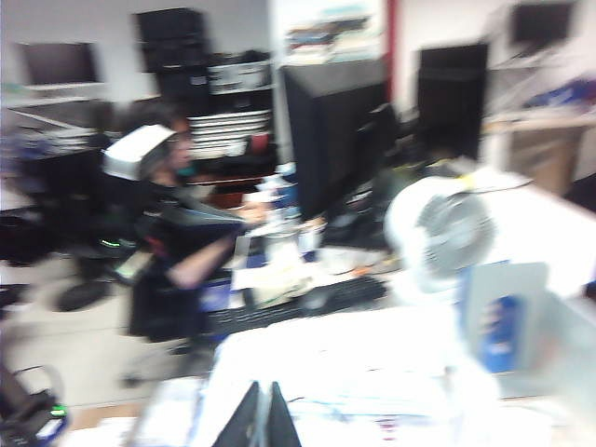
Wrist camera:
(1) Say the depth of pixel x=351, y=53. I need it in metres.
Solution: Close to 2.92 meters.
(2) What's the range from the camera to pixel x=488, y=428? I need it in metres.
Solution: It's roughly 0.63 meters from the lens.
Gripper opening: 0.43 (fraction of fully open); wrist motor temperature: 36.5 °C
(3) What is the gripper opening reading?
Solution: 0.43 of fully open
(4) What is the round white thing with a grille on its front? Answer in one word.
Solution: Fan
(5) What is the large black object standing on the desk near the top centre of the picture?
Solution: It is a computer monitor, seen at an angle.
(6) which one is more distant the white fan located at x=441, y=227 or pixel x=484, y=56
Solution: Farther: pixel x=484, y=56
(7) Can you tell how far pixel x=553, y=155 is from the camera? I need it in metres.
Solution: Pixel x=553, y=155 sits about 3.11 meters away.
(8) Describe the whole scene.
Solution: This is a blurry, overexposed view of an office or lab with cluttered desks and electronic equipment. A person is on the left side, and shelves and more screens are in the background. The tips of a dark gripper show at the bottom edge.
